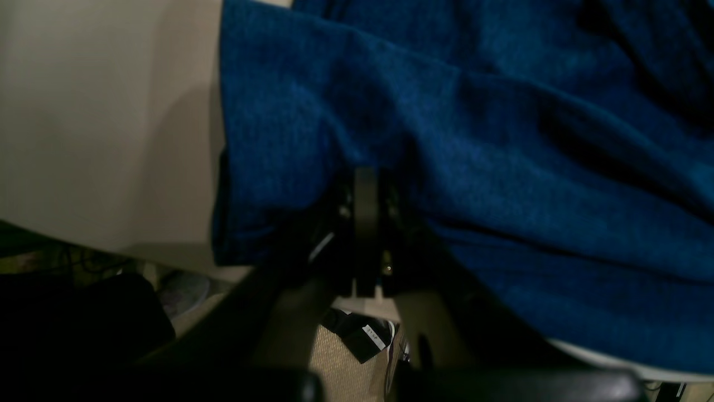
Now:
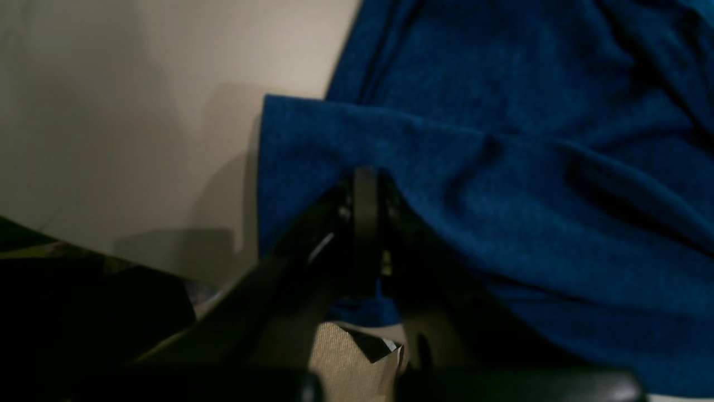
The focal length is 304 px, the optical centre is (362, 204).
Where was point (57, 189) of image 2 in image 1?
out of view
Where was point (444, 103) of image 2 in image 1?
[411, 38]
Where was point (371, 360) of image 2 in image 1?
[361, 361]
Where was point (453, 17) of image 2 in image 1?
out of view
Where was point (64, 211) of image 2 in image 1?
out of view
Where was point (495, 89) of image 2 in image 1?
[465, 22]
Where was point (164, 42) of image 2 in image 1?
out of view
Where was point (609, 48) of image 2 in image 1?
out of view
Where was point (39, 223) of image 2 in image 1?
out of view
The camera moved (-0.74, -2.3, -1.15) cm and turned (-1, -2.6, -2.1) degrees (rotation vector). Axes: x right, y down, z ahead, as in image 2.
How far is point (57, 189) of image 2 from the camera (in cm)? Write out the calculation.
Same point in image 1: out of view, so can't triangulate
Depth by eye ≈ 12.5 cm
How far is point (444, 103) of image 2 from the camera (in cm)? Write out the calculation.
Same point in image 1: (411, 38)
Lens distortion: small
Corrected for the turn = (411, 38) rotated by (1, 2.6, 2.1) degrees = (432, 32)
Shift in y = 32 - 103 = -71 px
Pixels from centre = 32 - 204 = -172 px
Depth = (focal length · move down - pixels from centre · move ahead) / shift = (304 · (-2.3) - (-172) · (-1.15)) / (-71) = (-699.2 - 197.8) / (-71) = -897 / (-71) = 12.6 cm
